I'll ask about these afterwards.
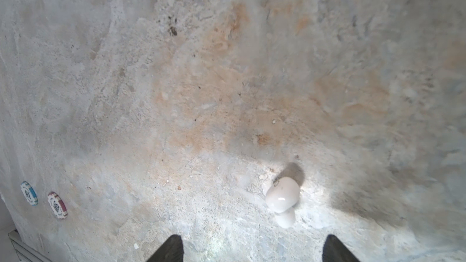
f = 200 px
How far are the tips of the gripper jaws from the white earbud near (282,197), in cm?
3.3 centimetres
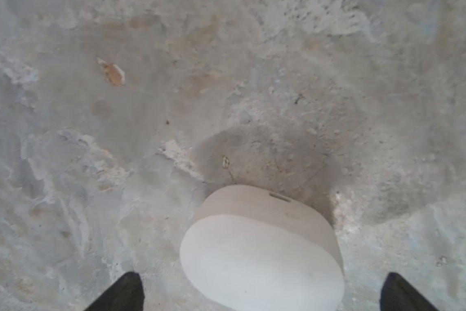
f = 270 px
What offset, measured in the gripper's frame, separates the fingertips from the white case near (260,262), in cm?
0.3 centimetres right, 0.9 centimetres up and 0.3 centimetres forward
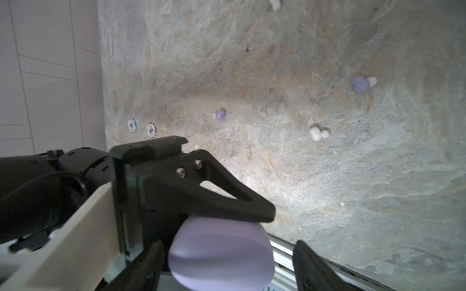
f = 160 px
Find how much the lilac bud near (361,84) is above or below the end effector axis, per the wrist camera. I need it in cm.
7.1 centimetres up
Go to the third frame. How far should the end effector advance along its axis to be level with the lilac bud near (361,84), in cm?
17.5 centimetres
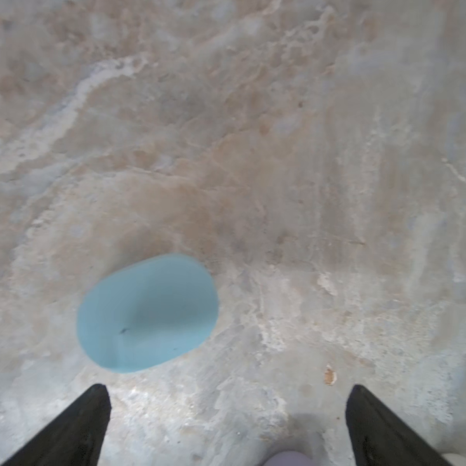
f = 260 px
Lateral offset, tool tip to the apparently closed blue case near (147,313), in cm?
2.9 centimetres left
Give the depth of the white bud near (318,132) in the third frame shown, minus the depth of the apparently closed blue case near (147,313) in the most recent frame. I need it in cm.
14.8 centimetres
